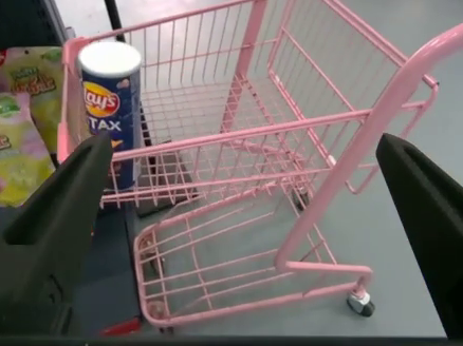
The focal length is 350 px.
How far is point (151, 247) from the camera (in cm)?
99.8
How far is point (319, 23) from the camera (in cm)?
211.5
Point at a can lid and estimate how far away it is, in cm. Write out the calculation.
Pixel: (110, 59)
Edges: (78, 59), (141, 59)
Apparent size = 141 - 78 = 63 px
Real size: about 6.8 cm
Depth = focal length * real size / apparent size = 350 * 6.8 / 63 = 37.8 cm
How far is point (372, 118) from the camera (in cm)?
43.3
